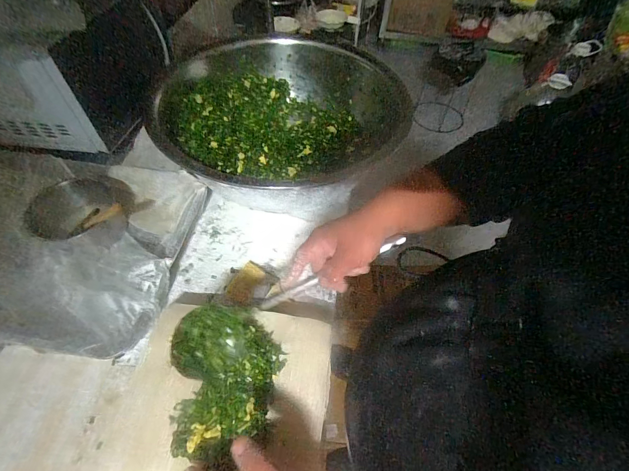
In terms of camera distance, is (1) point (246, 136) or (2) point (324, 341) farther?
(1) point (246, 136)

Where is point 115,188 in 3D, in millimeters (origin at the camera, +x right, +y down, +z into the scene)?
(-437, -103, 729)

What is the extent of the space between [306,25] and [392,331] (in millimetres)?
1501

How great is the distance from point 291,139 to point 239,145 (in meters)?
0.115

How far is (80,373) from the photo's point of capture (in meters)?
0.533

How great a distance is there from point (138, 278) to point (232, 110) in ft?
1.393

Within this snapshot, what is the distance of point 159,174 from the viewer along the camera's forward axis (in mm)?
744

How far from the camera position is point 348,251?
1.355ft

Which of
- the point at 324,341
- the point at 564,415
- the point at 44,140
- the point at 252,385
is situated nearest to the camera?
the point at 564,415

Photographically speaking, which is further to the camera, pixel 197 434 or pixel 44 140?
pixel 44 140

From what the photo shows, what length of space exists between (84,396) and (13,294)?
0.256m

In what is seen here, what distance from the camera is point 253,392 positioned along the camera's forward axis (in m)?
0.458

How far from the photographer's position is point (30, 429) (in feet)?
1.600

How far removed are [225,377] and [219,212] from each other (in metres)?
0.379

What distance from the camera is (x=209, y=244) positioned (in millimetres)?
691

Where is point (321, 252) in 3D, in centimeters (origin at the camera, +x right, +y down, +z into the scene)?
(0.9, 2.1, 41.4)

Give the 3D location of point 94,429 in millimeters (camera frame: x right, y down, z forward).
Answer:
(-326, 288, 492)

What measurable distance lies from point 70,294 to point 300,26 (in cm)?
140.6

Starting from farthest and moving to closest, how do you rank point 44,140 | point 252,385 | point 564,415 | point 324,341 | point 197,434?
point 44,140 → point 324,341 → point 252,385 → point 197,434 → point 564,415

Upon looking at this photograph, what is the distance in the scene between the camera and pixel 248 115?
0.767m

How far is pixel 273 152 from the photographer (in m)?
0.736

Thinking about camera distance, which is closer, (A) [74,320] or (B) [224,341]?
(B) [224,341]

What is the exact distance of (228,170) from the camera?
2.184 feet
